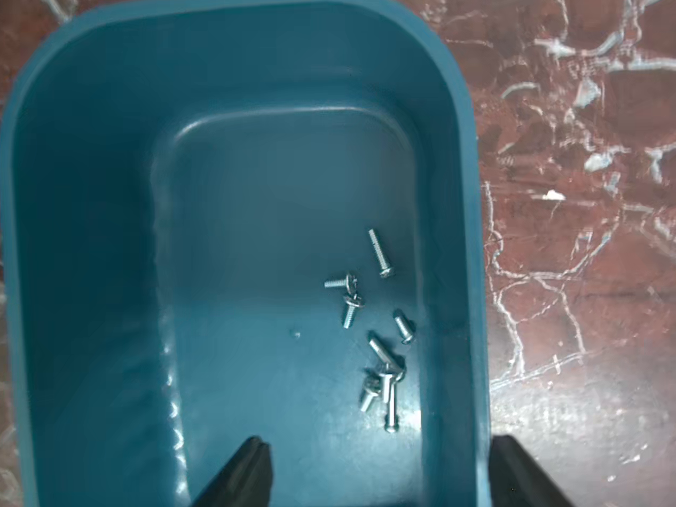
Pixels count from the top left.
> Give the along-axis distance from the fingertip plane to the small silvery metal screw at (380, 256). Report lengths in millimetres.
94
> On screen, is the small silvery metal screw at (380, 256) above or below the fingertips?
above
